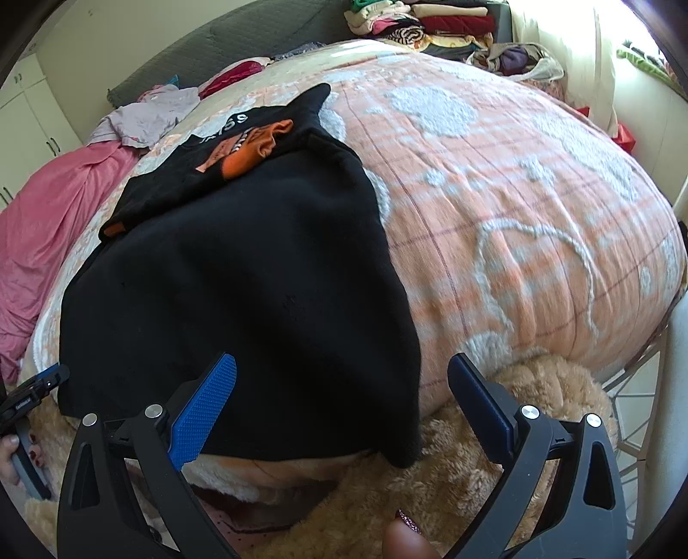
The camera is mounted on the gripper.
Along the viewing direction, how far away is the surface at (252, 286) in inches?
Close to 5.4 inches.

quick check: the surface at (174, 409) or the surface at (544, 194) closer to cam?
The surface at (174, 409) is nearer.

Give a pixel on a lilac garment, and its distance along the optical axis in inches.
(146, 115), 29.5 inches

